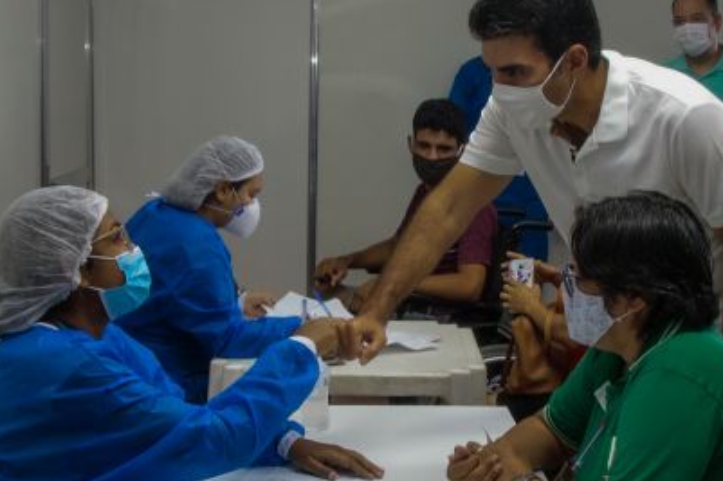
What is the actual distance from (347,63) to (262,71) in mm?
376

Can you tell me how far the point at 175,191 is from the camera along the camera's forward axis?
2980 mm

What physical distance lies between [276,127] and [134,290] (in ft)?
10.7

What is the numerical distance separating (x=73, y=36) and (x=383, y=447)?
10.2ft

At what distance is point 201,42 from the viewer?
507 centimetres

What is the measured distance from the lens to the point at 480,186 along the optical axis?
2.55 metres

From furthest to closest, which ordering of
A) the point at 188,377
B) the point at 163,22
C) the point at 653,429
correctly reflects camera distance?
1. the point at 163,22
2. the point at 188,377
3. the point at 653,429

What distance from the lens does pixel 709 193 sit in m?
2.08

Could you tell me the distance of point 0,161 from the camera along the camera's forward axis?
356 centimetres

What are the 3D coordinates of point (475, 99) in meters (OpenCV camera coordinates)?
(0.49, -0.60, 4.88)

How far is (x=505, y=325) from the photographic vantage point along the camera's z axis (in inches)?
128

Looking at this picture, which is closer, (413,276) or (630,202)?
(630,202)

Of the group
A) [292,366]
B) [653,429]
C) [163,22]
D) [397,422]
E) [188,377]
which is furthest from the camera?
[163,22]

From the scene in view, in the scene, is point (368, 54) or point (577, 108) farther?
point (368, 54)

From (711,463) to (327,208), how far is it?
12.1 ft

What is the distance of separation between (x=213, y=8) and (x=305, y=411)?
3.28 m

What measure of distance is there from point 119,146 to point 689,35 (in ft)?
8.16

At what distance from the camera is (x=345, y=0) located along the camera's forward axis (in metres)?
5.05

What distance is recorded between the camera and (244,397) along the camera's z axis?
5.81 ft

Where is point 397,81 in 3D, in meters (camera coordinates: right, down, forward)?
(0.16, -0.71, 5.09)

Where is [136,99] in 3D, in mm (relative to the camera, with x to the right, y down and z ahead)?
(-988, -617, 5088)

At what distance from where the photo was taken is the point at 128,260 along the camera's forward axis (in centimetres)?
190

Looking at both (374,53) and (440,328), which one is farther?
(374,53)
